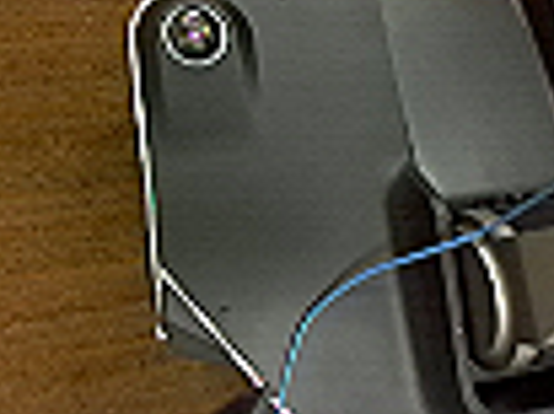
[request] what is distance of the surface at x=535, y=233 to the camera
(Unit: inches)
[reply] 12.1 in or so.
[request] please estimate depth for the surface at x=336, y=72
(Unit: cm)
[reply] Depth: 43.2 cm.
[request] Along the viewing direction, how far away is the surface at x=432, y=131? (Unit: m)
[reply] Looks like 0.458 m.
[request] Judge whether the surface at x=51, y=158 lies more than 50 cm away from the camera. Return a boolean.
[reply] True
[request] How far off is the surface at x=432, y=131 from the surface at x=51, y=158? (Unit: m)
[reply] My estimate is 0.503 m.
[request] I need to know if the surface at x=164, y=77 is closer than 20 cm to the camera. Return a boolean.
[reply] False
